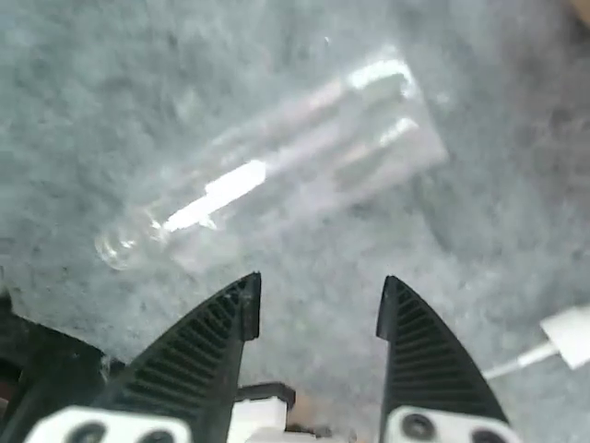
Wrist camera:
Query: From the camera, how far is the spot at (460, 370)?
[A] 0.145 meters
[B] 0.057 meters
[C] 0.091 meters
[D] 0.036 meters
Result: C
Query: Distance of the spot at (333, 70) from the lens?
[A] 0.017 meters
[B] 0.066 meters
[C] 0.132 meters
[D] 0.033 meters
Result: C
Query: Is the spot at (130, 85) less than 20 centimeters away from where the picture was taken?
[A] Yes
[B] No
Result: A
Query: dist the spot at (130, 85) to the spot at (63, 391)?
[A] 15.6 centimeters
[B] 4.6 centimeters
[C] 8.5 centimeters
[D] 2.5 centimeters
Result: A
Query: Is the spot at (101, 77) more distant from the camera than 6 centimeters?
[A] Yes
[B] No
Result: A
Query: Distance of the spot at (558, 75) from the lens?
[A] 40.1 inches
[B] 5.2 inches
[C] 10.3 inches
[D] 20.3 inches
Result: B
